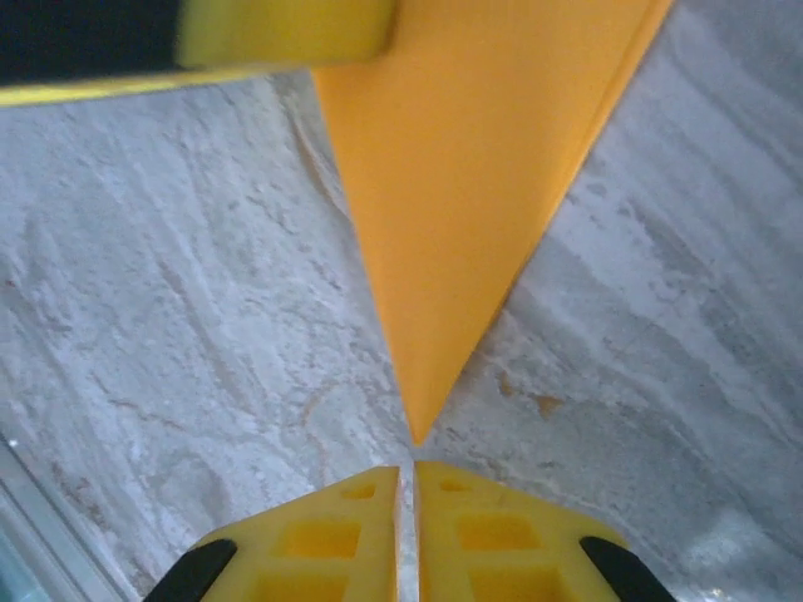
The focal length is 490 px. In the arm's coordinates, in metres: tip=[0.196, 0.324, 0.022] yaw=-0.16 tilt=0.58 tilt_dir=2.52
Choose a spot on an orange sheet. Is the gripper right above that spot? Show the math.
Orange sheet: at (464, 132)
Going straight down, the gripper lands at: (428, 467)
Offset right in the picture ≈ 0.010 m
Offset up in the picture ≈ 0.063 m
Picture right, in the arm's axes = (cos(yaw), sin(yaw)) = (cos(-0.16), sin(-0.16)) = (0.987, -0.159)
Picture up, in the arm's axes = (-sin(yaw), cos(yaw)) = (0.159, 0.987)
Move = offset right * picture right + offset up * picture up = 0.010 * (0.987, -0.159) + 0.063 * (0.159, 0.987) = (0.020, 0.061) m
Target = tip + move = (0.196, 0.324) + (0.020, 0.061) = (0.216, 0.385) m
Length of the move = sqrt(0.020^2 + 0.061^2) = 0.064 m
Lined up (within 0.02 m)? 0.064 >= 0.02, so no
